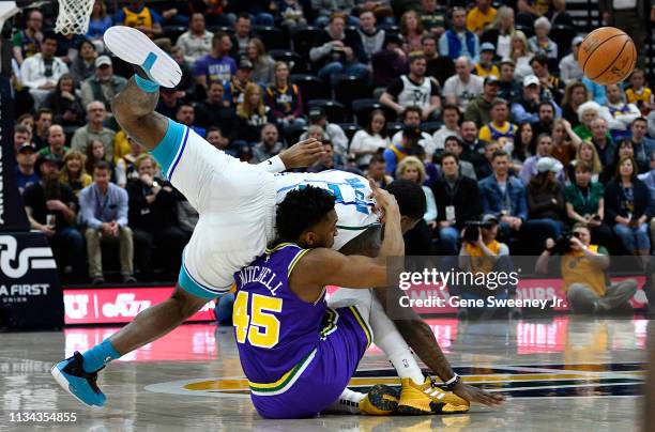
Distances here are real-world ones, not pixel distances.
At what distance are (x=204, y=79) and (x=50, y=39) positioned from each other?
2325 mm

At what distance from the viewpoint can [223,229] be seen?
678 centimetres

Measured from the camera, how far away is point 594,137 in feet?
57.9

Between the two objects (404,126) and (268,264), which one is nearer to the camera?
(268,264)

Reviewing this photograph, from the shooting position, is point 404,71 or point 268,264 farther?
point 404,71

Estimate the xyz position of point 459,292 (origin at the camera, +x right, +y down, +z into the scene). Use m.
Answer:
(1.72, 0.99, 15.16)

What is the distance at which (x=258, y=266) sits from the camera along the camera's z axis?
6.55 metres

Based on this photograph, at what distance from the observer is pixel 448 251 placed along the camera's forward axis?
1535 centimetres

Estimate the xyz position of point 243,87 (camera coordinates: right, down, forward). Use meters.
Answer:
(-1.26, -1.93, 17.44)

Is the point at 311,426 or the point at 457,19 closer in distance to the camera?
the point at 311,426

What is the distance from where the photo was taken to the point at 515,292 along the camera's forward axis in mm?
15297

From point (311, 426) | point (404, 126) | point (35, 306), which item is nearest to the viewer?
point (311, 426)

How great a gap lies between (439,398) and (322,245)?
108 cm

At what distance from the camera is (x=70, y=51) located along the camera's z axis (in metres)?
17.4

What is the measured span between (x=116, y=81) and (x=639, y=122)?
7841 mm

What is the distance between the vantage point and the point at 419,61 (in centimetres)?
1827

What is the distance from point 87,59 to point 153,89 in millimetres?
10469

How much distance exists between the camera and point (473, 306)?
585 inches

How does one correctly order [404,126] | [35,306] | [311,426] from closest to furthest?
1. [311,426]
2. [35,306]
3. [404,126]

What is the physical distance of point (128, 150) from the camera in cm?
1564

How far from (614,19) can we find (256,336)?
17.3 meters

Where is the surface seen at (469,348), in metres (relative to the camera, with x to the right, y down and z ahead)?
(1.30, 1.21, 10.67)

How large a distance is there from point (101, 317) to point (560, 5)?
11946 millimetres
